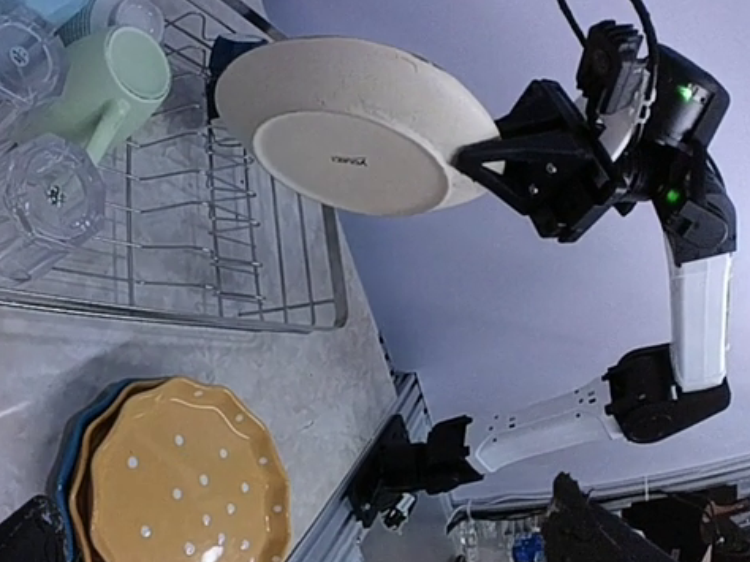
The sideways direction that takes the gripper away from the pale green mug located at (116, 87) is right.
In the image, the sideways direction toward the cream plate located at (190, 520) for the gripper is left.
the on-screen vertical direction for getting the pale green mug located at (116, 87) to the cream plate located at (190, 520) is down
